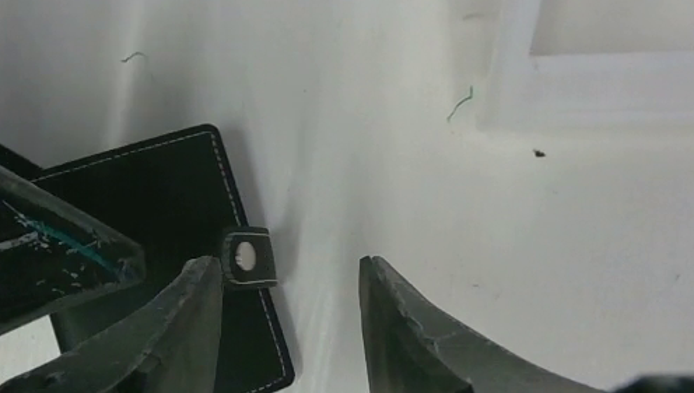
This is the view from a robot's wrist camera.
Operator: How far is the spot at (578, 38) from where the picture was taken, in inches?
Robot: Approximately 9.9 inches.
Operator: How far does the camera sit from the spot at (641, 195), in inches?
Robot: Approximately 9.7 inches.
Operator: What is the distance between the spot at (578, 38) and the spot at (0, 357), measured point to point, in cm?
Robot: About 26.6 centimetres, straight-line.
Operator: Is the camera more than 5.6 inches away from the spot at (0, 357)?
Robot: yes
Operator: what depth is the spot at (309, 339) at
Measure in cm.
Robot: It's about 23.7 centimetres away.
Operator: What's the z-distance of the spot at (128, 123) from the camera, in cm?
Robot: Maybe 24.3 centimetres.
